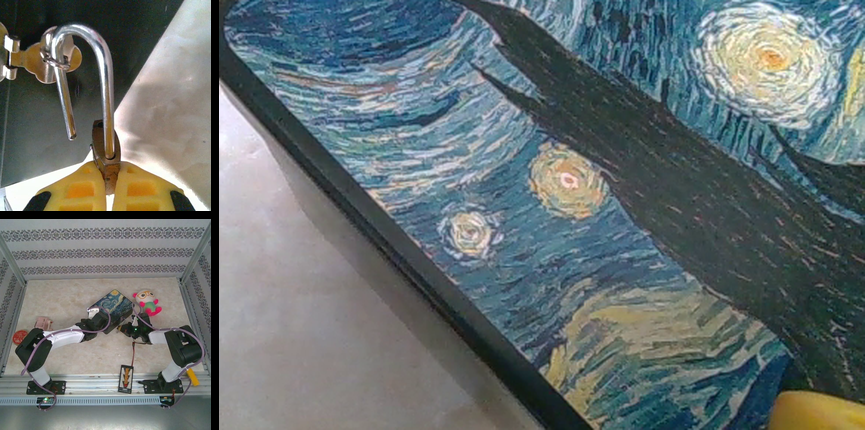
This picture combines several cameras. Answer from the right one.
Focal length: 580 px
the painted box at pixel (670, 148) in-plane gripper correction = right 0.038 m, then up 0.033 m
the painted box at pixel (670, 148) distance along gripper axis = 0.037 m
